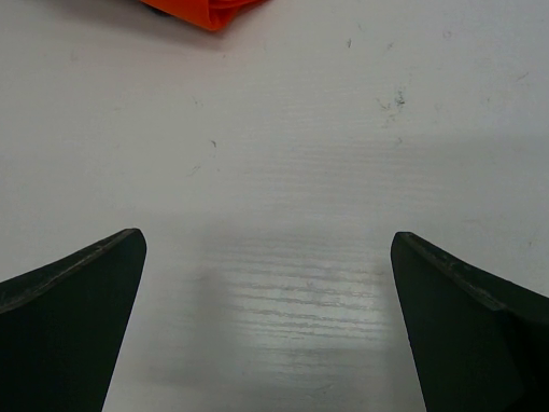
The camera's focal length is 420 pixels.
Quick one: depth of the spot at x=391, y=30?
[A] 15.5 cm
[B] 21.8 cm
[B] 21.8 cm
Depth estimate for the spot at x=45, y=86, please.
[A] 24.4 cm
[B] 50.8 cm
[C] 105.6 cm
[A] 24.4 cm
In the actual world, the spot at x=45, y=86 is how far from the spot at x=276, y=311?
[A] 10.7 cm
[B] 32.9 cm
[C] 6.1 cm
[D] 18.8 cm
[D] 18.8 cm
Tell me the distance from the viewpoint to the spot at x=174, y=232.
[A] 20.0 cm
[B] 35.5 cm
[A] 20.0 cm
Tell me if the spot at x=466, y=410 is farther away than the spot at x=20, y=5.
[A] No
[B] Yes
[A] No
